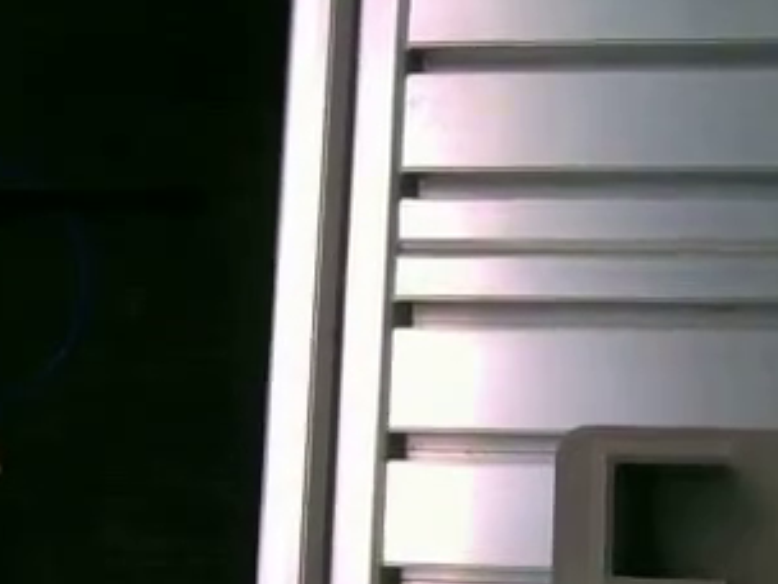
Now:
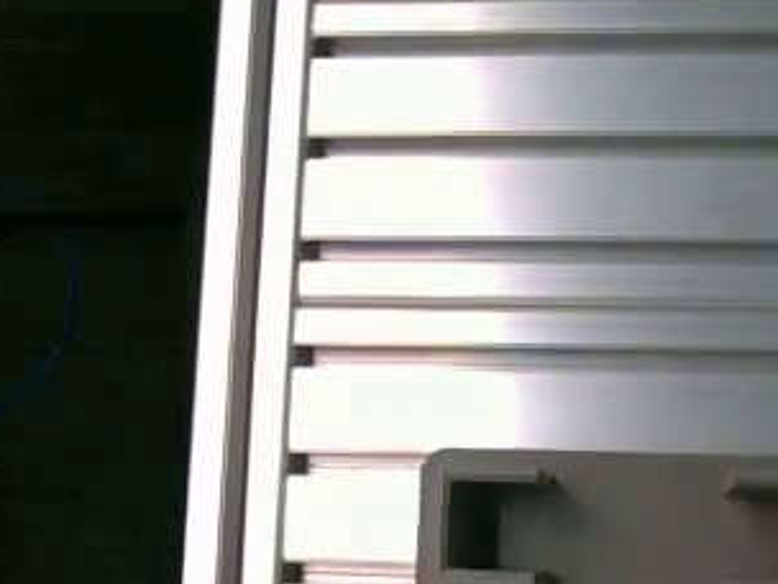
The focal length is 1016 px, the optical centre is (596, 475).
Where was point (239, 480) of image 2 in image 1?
[326, 465]
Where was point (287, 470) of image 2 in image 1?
[386, 453]
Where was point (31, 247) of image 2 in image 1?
[44, 231]
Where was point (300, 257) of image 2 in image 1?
[400, 195]
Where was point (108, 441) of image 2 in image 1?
[125, 436]
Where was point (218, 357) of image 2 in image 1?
[301, 315]
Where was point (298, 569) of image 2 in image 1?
[397, 576]
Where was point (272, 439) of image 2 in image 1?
[367, 415]
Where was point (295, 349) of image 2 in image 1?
[394, 305]
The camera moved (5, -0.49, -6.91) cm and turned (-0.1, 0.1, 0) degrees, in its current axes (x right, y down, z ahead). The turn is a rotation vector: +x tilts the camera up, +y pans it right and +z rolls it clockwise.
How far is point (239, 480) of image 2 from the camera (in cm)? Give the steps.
In image 1: (326, 465)
Lens distortion: small
Corrected for the turn = (326, 465) rotated by (0.1, -0.1, 0) degrees = (324, 463)
Parallax in x = 324 - 239 = 85 px
Pixels from centre = 324 - 596 = -272 px
Depth = (focal length × move right - pixels from centre × move ahead) / parallax = (1016 × 5 - (-272) × (-6.91)) / 85 = (5080 - 1879.52) / 85 = 3200.48 / 85 = 37.7 cm
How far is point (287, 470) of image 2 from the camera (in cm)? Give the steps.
In image 1: (386, 453)
Lens distortion: small
Corrected for the turn = (386, 453) rotated by (0.1, -0.1, 0) degrees = (384, 451)
Parallax in x = 384 - 287 = 97 px
Pixels from centre = 384 - 596 = -212 px
Depth = (focal length × move right - pixels from centre × move ahead) / parallax = (1016 × 5 - (-212) × (-6.91)) / 97 = (5080 - 1464.92) / 97 = 3615.08 / 97 = 37.3 cm
